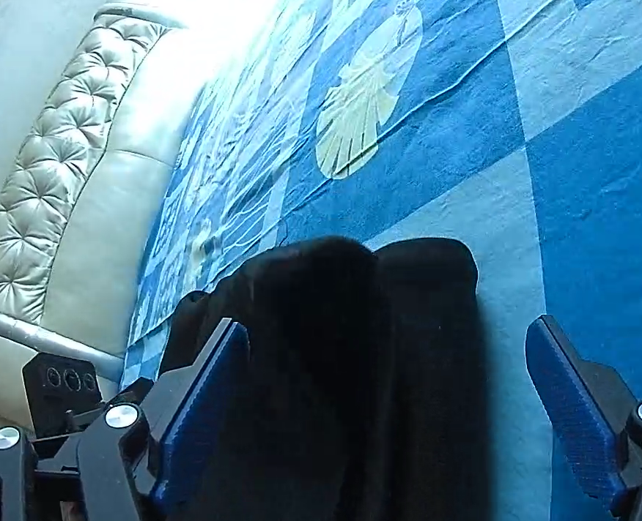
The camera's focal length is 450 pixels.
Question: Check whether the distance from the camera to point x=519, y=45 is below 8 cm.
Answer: no

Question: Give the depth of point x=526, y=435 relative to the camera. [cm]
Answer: 12.0 cm

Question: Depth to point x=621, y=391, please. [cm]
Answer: 7.3 cm

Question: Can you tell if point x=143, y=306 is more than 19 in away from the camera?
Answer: yes

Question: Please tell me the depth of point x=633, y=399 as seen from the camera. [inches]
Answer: 2.8 in

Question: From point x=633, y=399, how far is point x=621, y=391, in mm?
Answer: 3 mm

